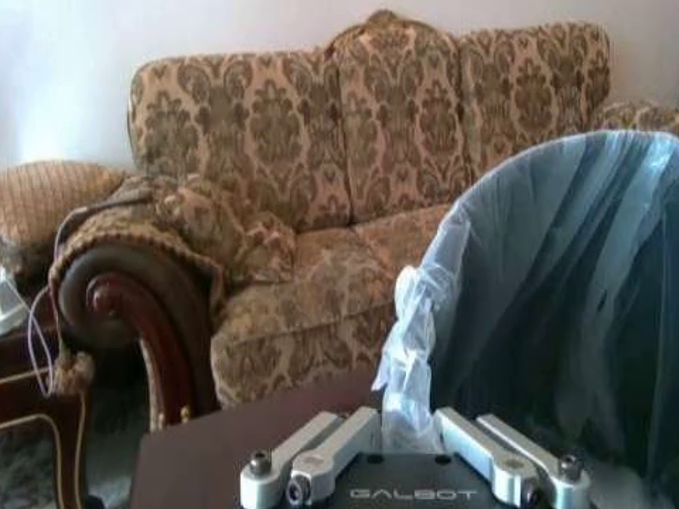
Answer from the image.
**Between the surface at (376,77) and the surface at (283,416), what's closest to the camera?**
surface at (283,416)

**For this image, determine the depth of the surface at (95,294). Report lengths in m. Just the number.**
1.13

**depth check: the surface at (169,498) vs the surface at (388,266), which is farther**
surface at (388,266)

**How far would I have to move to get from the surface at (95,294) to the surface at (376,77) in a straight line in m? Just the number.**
1.16

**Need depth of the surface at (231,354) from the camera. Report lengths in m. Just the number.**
1.20

